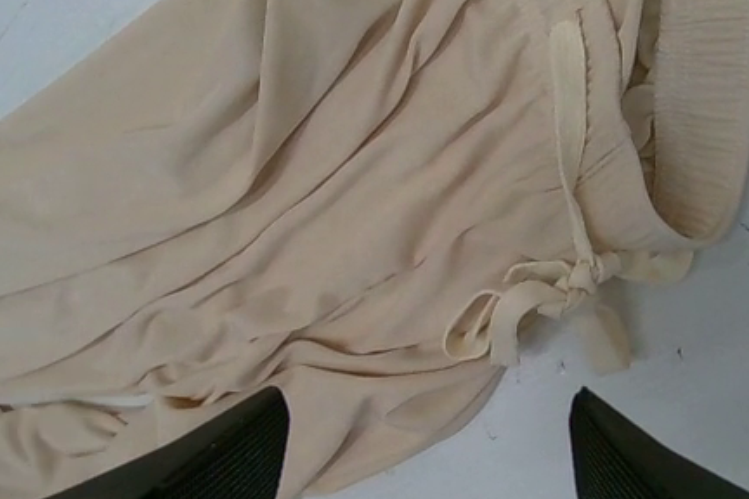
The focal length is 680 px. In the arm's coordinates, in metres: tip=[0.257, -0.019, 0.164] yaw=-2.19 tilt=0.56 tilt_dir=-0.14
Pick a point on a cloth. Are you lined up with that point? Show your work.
Cloth: at (387, 139)
Spot straight below the gripper: (538, 234)
Gap right in the image ≈ -0.067 m
Gap up in the image ≈ 0.035 m
Image right, in the arm's axes = (cos(yaw), sin(yaw)) = (cos(-2.19), sin(-2.19)) = (-0.580, -0.814)
Image up, in the arm's axes = (-sin(yaw), cos(yaw)) = (0.814, -0.580)
Move = gap right × image right + gap up × image up = -0.067 × (-0.580, -0.814) + 0.035 × (0.814, -0.580) = (0.067, 0.034) m
Target = tip + move = (0.257, -0.019) + (0.067, 0.034) = (0.324, 0.015) m
Distance to move = √(0.067² + 0.034²) = 0.075 m
Lined up (within 0.02 m)? 0.075 ≥ 0.02, so no
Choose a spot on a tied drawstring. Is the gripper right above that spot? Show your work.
Tied drawstring: at (548, 288)
Spot straight below the gripper: (538, 234)
Gap right in the image ≈ 0.010 m
Gap up in the image ≈ -0.011 m
Image right, in the arm's axes = (cos(yaw), sin(yaw)) = (cos(-2.19), sin(-2.19)) = (-0.580, -0.814)
Image up, in the arm's axes = (-sin(yaw), cos(yaw)) = (0.814, -0.580)
Move = gap right × image right + gap up × image up = 0.010 × (-0.580, -0.814) + (-0.011) × (0.814, -0.580) = (-0.015, -0.002) m
Target = tip + move = (0.257, -0.019) + (-0.015, -0.002) = (0.242, -0.021) m
Distance to move = √((-0.015)² + (-0.002)²) = 0.015 m
Lined up (within 0.02 m)? 0.015 < 0.02, so yes
